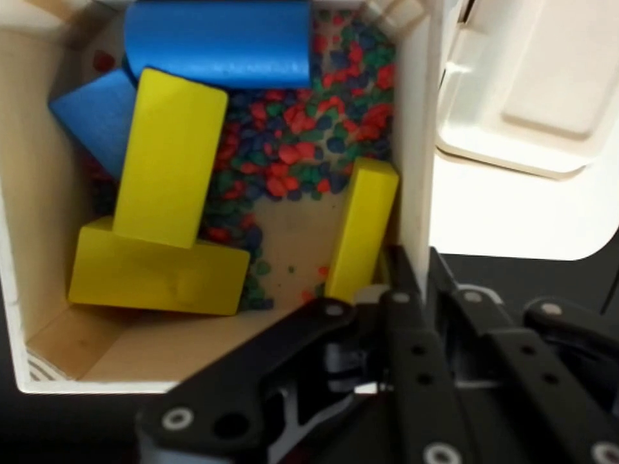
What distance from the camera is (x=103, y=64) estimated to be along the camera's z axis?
0.194 metres

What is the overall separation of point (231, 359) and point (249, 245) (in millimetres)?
107

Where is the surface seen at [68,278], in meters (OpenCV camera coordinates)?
(-0.091, 0.017, 0.180)

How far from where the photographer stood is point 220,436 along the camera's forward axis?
0.282 feet

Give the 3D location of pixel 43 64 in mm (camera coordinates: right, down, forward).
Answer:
(-94, -59, 169)

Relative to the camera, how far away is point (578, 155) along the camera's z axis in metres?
0.379

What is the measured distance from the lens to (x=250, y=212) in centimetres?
20.5

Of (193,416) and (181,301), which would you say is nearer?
(193,416)

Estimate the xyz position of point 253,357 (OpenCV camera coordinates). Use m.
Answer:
(-0.012, 0.027, 0.102)

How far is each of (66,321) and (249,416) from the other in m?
0.117

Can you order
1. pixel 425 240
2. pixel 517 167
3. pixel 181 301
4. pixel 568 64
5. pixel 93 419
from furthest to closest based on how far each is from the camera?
pixel 93 419 → pixel 517 167 → pixel 568 64 → pixel 181 301 → pixel 425 240

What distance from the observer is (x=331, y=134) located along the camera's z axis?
196 millimetres

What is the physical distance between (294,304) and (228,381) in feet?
0.375

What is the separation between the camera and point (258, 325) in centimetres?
19.5

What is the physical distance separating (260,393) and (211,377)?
1.1 centimetres

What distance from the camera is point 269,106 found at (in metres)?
0.192

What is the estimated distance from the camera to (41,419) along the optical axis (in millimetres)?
747

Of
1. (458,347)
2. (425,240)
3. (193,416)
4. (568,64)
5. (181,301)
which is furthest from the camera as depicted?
(568,64)

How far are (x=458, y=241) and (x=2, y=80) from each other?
39.2 cm

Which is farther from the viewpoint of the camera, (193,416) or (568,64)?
(568,64)

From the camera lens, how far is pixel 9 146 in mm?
150

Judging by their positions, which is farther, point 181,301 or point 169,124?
point 181,301

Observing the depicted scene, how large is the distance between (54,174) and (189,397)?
0.121m
